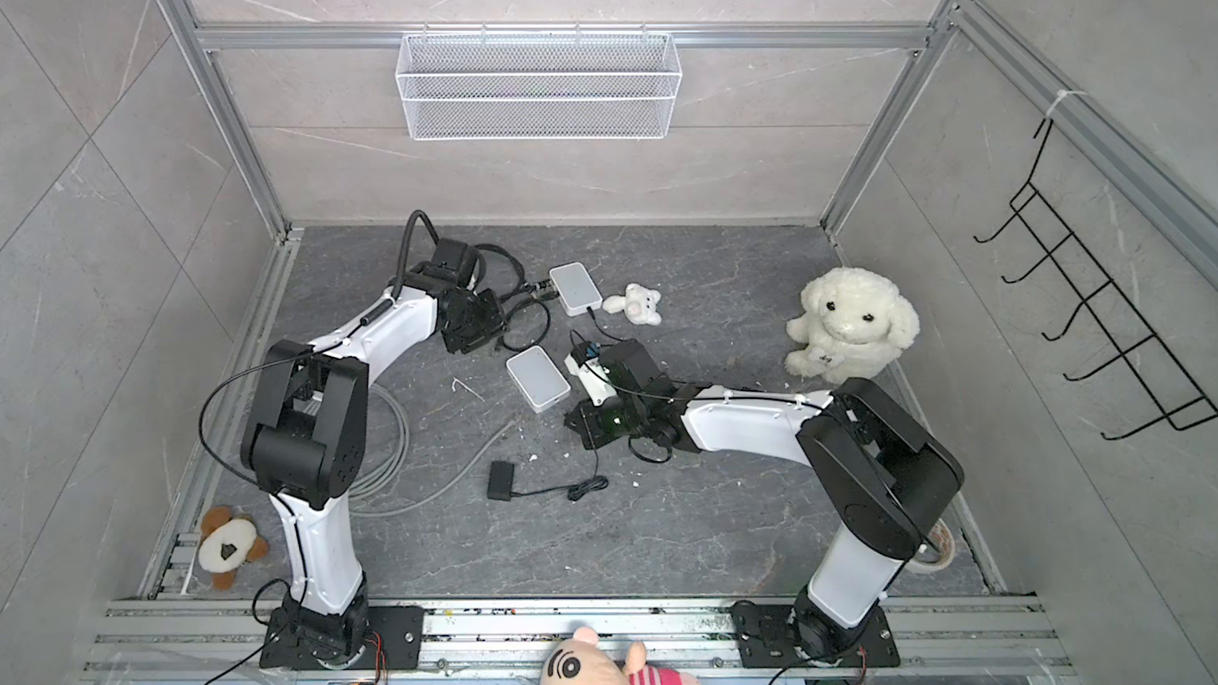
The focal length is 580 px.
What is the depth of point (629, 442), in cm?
83.1
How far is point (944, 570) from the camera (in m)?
0.80
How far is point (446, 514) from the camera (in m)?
0.85
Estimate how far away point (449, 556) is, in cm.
81.6
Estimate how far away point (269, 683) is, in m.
0.71
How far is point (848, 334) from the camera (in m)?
0.87
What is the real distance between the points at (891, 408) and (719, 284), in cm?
62.9
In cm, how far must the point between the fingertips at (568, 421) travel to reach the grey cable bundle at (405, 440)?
25.9
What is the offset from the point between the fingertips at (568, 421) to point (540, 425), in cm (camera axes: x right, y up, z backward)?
-4.6, -1.1, -1.8
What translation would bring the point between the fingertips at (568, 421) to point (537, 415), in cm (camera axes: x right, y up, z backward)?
-4.9, 0.4, -2.7
